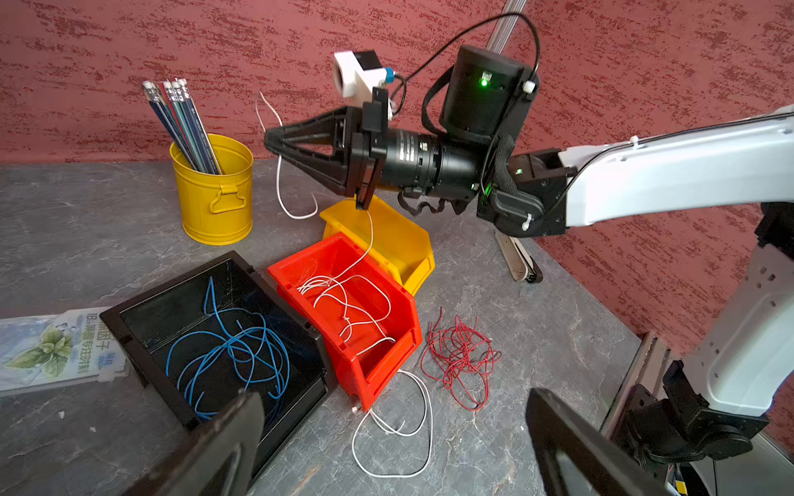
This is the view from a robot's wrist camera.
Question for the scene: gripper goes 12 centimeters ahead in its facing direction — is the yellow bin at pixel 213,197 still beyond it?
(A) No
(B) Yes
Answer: B
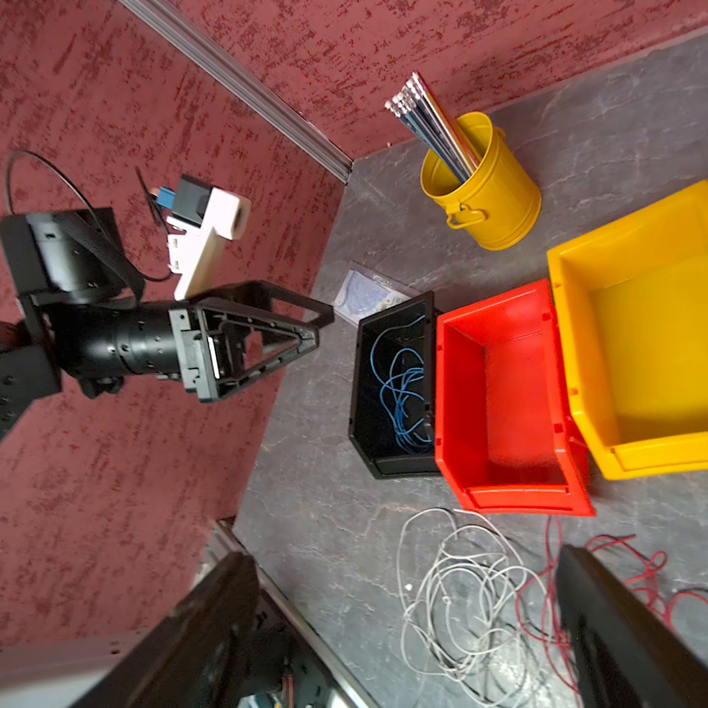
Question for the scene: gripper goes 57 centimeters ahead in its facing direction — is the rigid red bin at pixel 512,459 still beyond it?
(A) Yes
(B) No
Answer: B
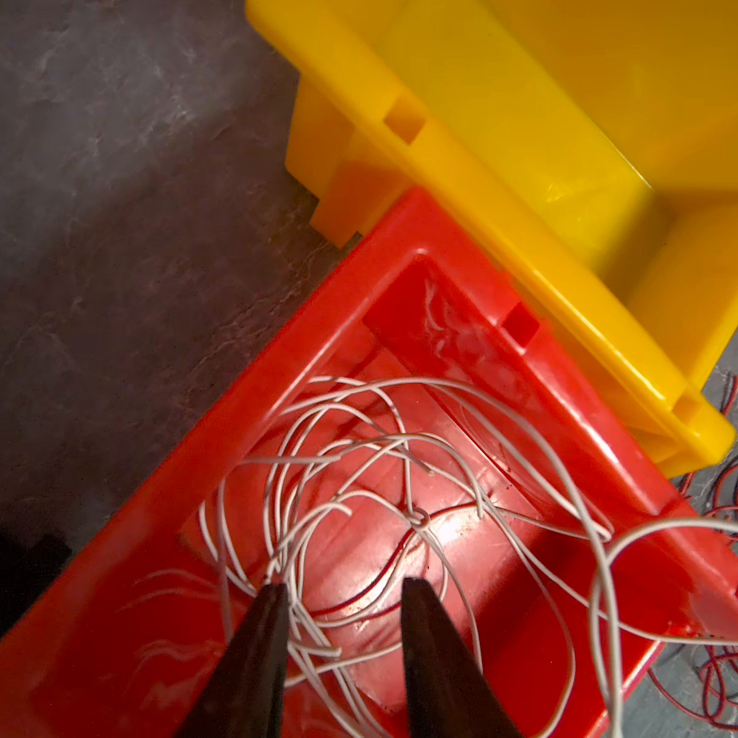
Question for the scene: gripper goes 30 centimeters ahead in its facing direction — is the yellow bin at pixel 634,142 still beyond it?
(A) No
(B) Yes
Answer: A
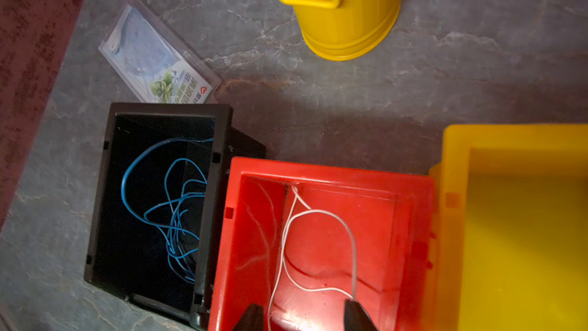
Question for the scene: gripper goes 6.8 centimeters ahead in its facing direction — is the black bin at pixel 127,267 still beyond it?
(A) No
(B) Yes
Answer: B
